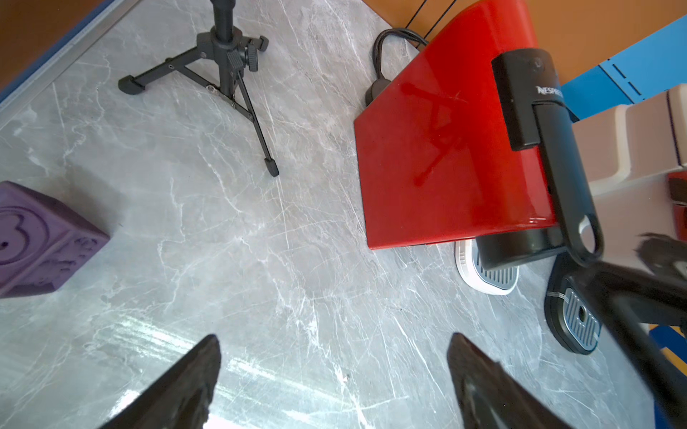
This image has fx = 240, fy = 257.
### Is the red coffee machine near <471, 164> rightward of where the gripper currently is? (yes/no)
yes

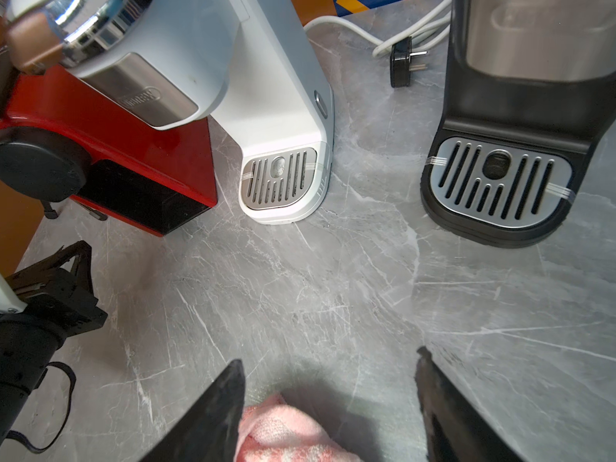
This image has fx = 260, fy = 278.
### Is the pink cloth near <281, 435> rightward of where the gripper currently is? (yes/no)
no

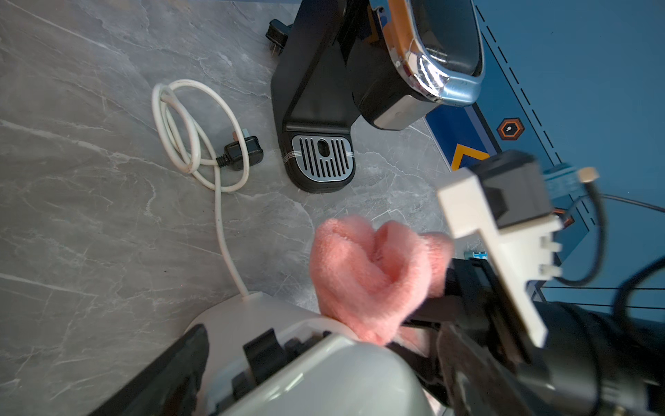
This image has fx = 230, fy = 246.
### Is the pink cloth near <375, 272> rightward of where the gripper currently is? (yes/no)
yes

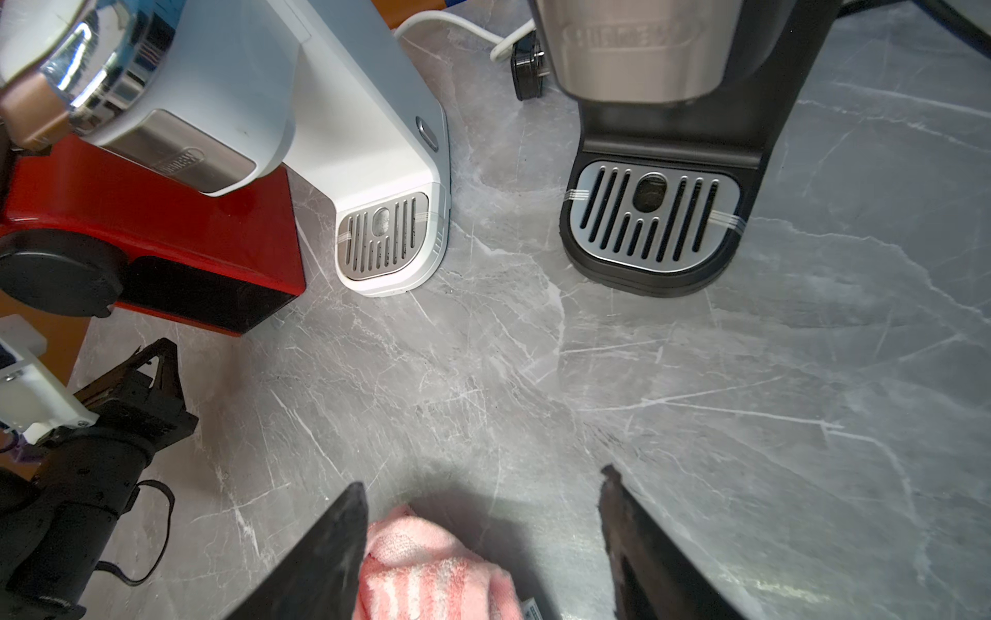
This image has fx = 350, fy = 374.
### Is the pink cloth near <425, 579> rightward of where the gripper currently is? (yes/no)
no

